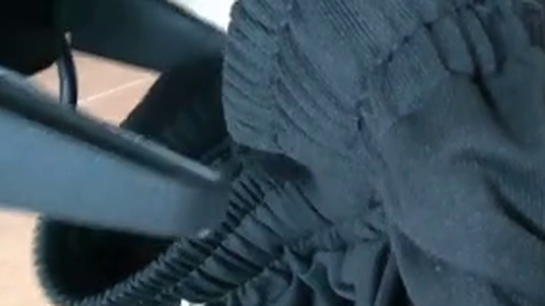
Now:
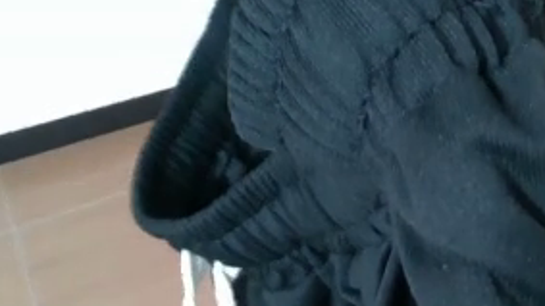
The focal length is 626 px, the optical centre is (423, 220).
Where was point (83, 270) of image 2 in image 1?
out of view
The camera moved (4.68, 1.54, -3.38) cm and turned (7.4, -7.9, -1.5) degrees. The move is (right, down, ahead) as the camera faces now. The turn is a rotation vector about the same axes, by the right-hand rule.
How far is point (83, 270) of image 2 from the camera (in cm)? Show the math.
Match in image 1: out of view, so can't triangulate
Depth: about 139.3 cm
